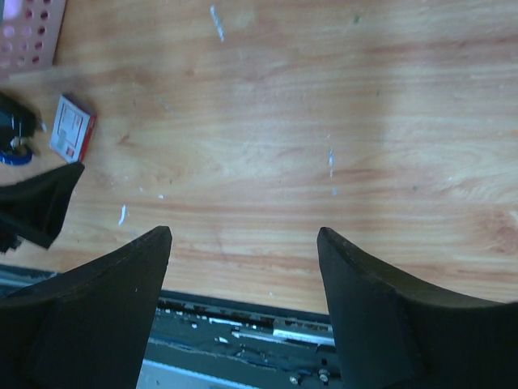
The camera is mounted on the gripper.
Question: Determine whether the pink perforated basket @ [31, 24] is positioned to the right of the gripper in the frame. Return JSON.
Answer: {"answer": false}

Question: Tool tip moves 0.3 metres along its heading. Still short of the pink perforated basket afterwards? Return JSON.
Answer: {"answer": false}

